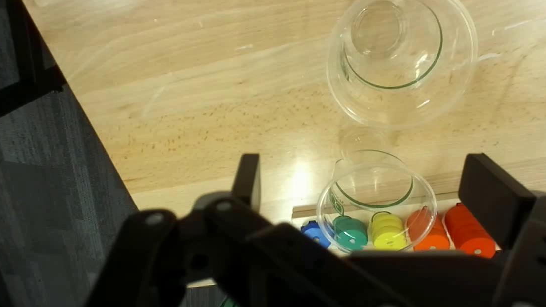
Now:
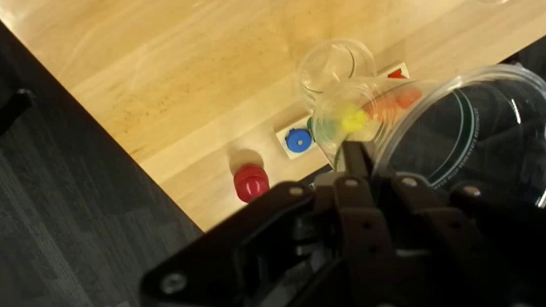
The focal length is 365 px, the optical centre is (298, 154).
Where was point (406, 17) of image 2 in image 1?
[511, 141]
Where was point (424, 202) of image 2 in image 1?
on the gripper
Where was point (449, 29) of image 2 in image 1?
out of view
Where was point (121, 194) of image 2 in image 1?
hidden
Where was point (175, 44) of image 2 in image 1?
[206, 83]
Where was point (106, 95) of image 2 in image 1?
[114, 113]
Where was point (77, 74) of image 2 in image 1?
[89, 81]
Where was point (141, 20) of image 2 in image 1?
[174, 46]
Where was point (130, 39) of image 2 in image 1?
[156, 62]
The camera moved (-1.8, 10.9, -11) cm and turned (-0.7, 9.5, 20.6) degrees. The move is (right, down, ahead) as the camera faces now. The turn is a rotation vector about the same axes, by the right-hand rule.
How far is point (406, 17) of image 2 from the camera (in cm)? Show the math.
In image 1: (511, 141)
Lens distortion: small
Without the rotation = (511, 141) rotated by (0.7, -9.5, -20.6) degrees = (421, 79)
Shift in y = 79 - 17 = 62 px
Pixels from centre = 79 - 154 = -75 px
Depth = (focal length × move down - pixels from centre × move ahead) / shift = (365 × 10.9 - (-75) × (-11)) / 62 = (3978.5 - 825) / 62 = 3153.5 / 62 = 50.9 cm
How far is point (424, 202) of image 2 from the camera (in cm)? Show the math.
In image 1: it moves with the camera, so can't triangulate
Depth ≈ 11.4 cm
